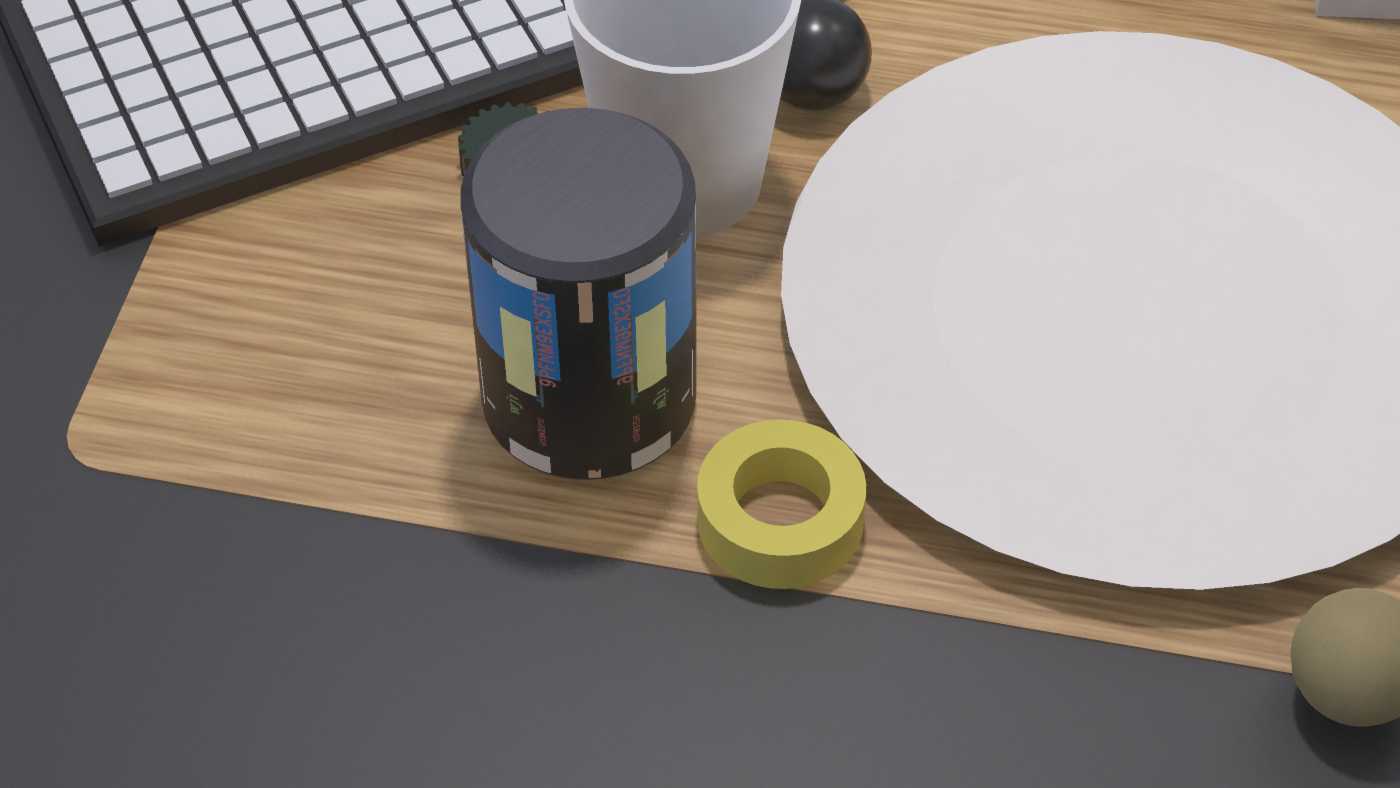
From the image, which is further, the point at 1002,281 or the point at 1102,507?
the point at 1002,281

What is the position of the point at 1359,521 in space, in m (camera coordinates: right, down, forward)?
(0.216, 0.042, 0.855)

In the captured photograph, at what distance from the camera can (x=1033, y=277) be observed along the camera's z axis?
3.063 feet

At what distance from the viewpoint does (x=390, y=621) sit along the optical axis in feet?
2.78

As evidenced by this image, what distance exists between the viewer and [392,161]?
975 mm

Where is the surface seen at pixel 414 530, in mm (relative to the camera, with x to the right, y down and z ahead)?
(-95, 45, 871)

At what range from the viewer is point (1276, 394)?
0.90m

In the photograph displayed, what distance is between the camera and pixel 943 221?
37.33 inches

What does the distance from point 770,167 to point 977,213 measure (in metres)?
0.08

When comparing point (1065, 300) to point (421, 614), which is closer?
point (421, 614)

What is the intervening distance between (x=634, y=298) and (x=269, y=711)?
17.5cm

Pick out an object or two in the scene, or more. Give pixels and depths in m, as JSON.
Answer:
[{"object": "cup", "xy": [693, 99], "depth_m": 0.881}]

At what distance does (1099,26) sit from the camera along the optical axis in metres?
1.02

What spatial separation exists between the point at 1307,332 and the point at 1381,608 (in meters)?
0.15

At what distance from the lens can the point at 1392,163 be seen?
3.133ft

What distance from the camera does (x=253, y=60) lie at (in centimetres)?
98.4

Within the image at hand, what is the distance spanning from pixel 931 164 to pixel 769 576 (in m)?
0.19

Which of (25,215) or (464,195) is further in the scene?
(25,215)
